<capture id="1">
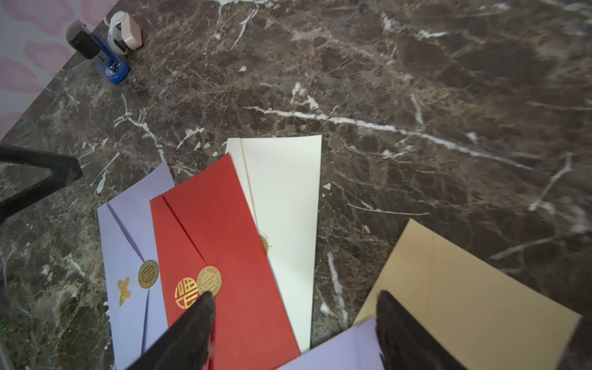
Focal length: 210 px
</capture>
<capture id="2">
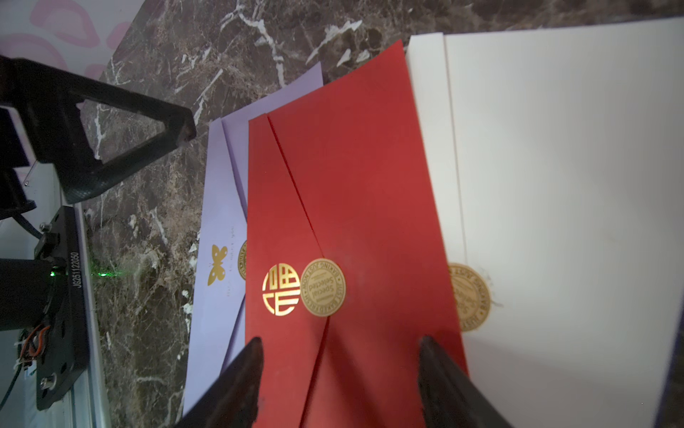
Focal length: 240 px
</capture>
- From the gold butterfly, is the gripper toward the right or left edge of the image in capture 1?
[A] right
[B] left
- [A]
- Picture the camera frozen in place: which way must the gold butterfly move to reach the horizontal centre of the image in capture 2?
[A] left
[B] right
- [B]
